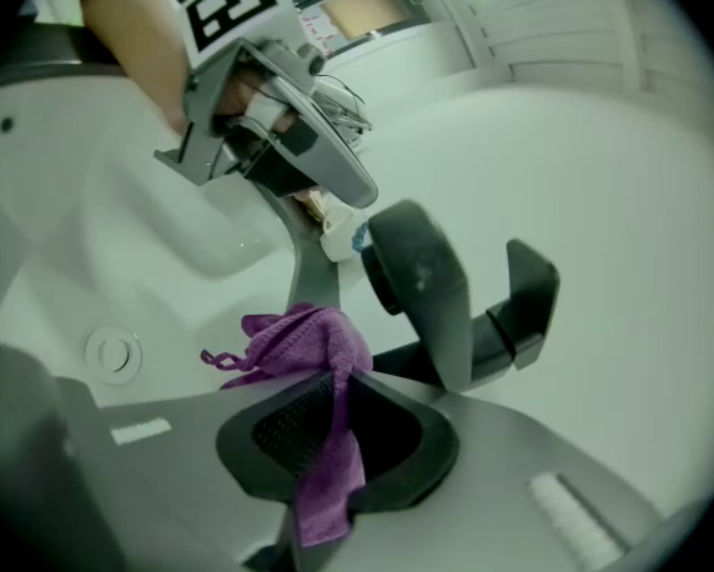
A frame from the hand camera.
Who is nearer to the camera, the spot at pixel (x=295, y=392) or the spot at pixel (x=497, y=164)?
the spot at pixel (x=295, y=392)

Along the viewing direction, how far away is the spot at pixel (x=231, y=309)?
214 mm

So is the spot at pixel (x=330, y=356) further from the camera than 200 mm, would you say? Answer yes or no.
no

Not the pixel distance, the real one: how far is the spot at pixel (x=206, y=197) from the spot at pixel (x=497, y=164)?
579 mm

100 mm: is the spot at pixel (x=196, y=311) farther than that from the camera? Answer yes or no.
yes

110 mm — is the spot at pixel (x=206, y=197) closer than that to the camera? Answer yes or no.
no

how far apart the spot at pixel (x=295, y=392) and the spot at pixel (x=330, y=356)
39 mm

The spot at pixel (x=182, y=372) is how far from the camera?
159 mm

